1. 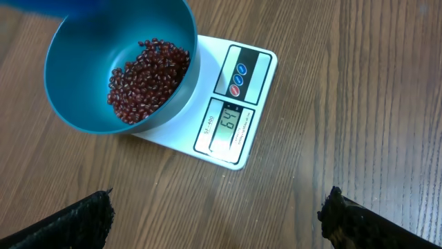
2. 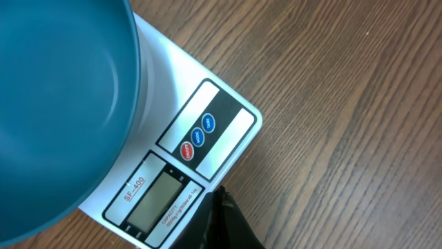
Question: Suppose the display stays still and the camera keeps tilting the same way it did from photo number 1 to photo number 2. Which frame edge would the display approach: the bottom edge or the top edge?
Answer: the bottom edge

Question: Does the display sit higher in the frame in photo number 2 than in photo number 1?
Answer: no

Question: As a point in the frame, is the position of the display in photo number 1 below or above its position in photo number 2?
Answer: above

